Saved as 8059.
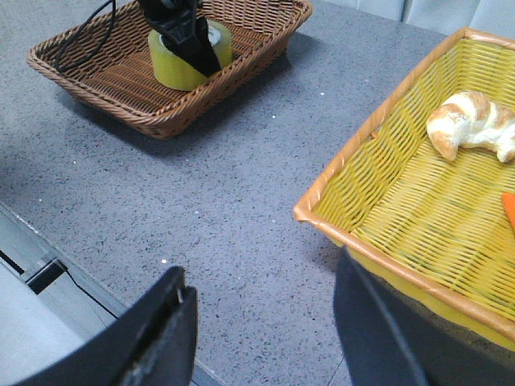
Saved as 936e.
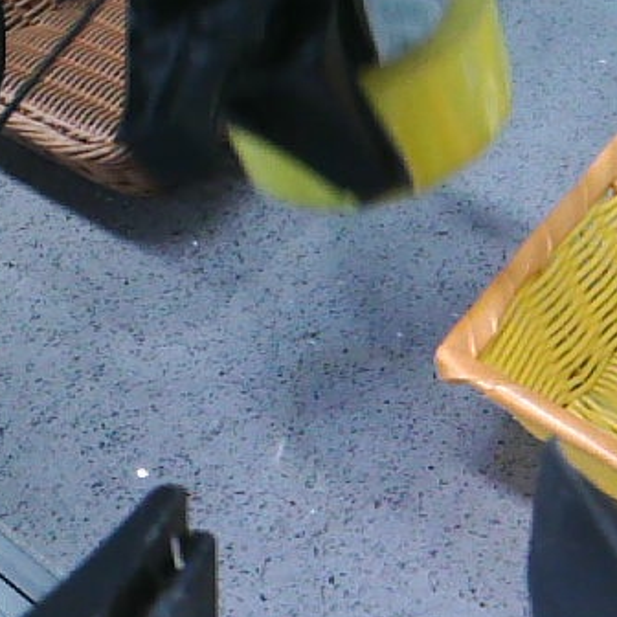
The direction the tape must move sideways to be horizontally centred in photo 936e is left.
